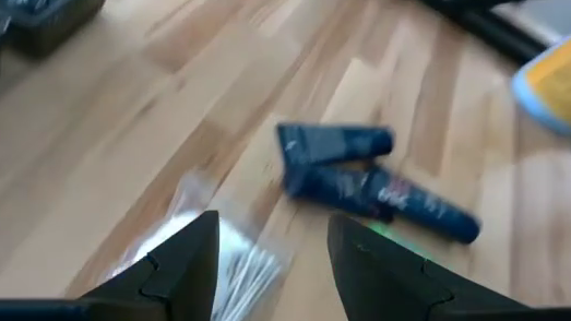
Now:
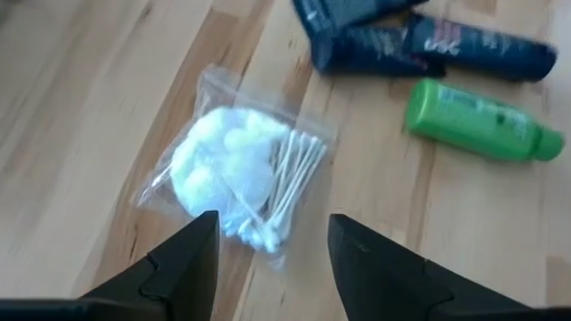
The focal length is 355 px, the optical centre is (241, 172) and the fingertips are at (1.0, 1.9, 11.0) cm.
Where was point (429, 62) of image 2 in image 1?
[381, 209]
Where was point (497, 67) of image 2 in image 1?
[434, 225]
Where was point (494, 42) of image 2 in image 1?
[433, 205]
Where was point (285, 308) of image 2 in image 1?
out of view
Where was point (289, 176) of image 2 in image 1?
[242, 291]
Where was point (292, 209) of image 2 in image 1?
out of view
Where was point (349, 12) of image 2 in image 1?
[323, 151]
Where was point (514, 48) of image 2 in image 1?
[449, 214]
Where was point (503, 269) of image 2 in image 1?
out of view
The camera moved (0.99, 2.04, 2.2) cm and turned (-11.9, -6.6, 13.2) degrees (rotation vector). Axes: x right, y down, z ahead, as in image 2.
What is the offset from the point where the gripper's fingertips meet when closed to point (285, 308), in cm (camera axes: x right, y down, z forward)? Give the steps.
Same point in image 1: out of view, so can't triangulate
Estimated depth ≈ 19.9 cm
Right of the camera = (x - centre x) · depth / focal length = (285 - 241) · 19.9 / 355 = 2.5 cm
Down from the camera = (y - centre y) · depth / focal length = (308 - 172) · 19.9 / 355 = 7.6 cm
Offset = (right, down, depth) - fingertips = (2.5, 7.6, 19.9) - (1.0, 1.9, 11.0) = (1.5, 5.7, 8.9) cm
Would the fingertips close on that exact spot? no
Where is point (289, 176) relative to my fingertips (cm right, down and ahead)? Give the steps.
Same point in image 1: (242, 291)
Lens distortion: small
Corrected for the turn = (242, 291) rotated by (11.9, 6.6, -13.2) degrees = (300, 207)
Shift in y = 207 - 176 = 31 px
Pixels from centre = 207 - 172 = 35 px
Depth = (focal length · move down - pixels from centre · move ahead) / shift = (355 · 2.04 - 35 · 2.2) / 31 = (724.2 - 77) / 31 = 647.2 / 31 = 20.9 cm
Right of the camera = (x - centre x) · depth / focal length = (289 - 241) · 20.9 / 355 = 2.8 cm
Down from the camera = (y - centre y) · depth / focal length = (176 - 172) · 20.9 / 355 = 0.2 cm
Offset = (right, down, depth) - fingertips = (2.8, 0.2, 20.9) - (1.0, 1.9, 11.0) = (1.8, -1.7, 9.9) cm
Would the fingertips close on that exact spot? no
